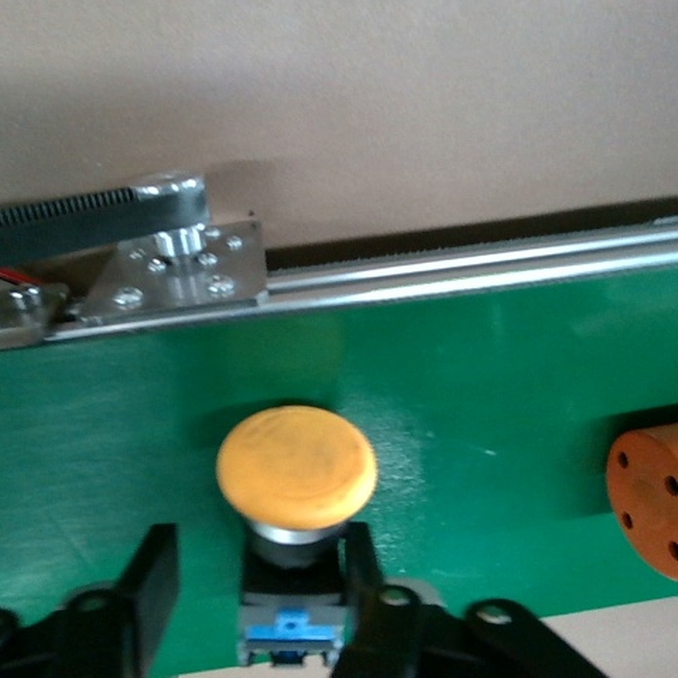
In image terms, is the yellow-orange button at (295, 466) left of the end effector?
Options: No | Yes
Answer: No
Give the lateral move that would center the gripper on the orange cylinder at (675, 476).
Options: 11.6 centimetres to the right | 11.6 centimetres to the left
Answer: 11.6 centimetres to the right
